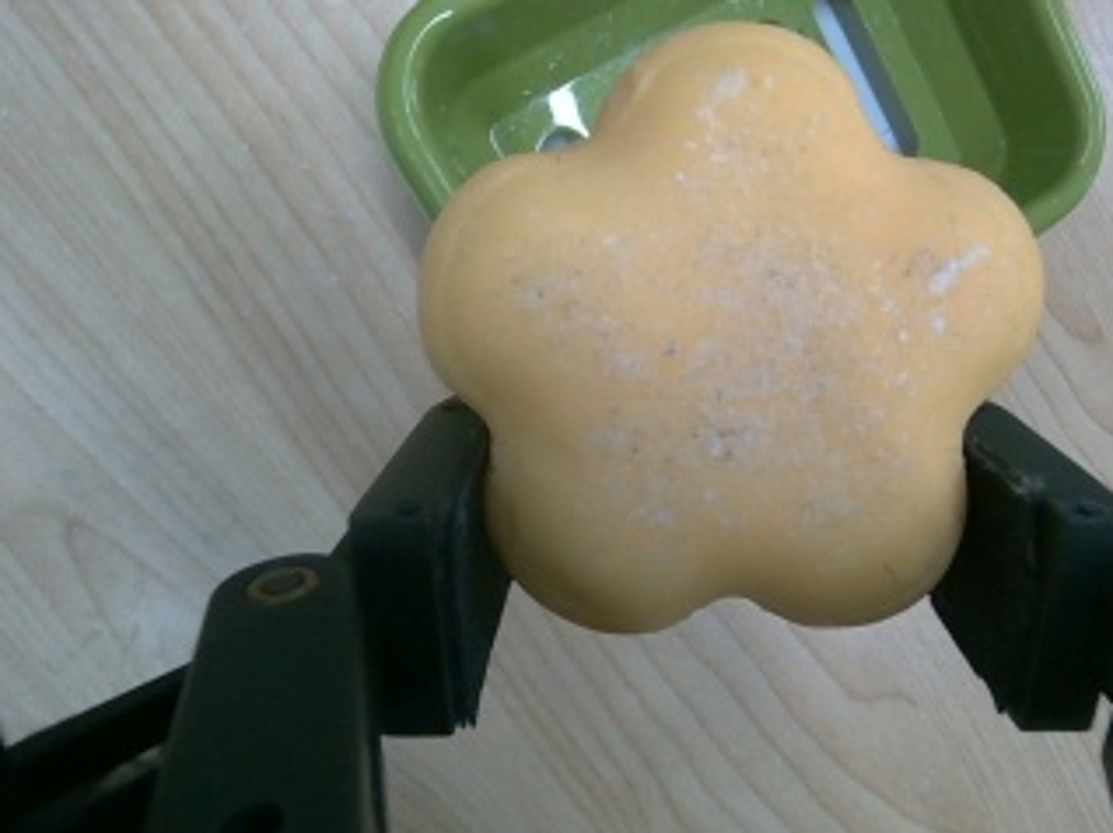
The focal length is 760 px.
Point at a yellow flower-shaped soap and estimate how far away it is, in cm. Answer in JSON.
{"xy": [722, 323], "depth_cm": 7.0}
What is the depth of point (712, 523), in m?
0.07
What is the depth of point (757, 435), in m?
0.07
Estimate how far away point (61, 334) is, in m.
0.15
